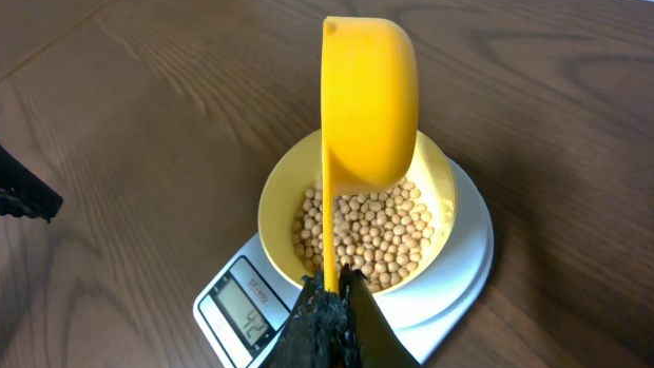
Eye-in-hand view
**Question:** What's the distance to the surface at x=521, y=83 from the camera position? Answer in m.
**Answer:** About 0.310 meters from the camera.

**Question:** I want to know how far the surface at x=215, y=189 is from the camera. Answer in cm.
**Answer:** The surface at x=215, y=189 sits about 34.7 centimeters away.

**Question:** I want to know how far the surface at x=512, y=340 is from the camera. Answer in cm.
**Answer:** Depth: 21.3 centimeters.

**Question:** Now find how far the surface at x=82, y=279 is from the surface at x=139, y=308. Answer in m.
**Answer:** Looks like 0.085 meters.

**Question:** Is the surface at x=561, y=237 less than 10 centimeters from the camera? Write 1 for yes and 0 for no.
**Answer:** 0

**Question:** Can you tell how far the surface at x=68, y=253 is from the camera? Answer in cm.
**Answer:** 36.0 centimeters.

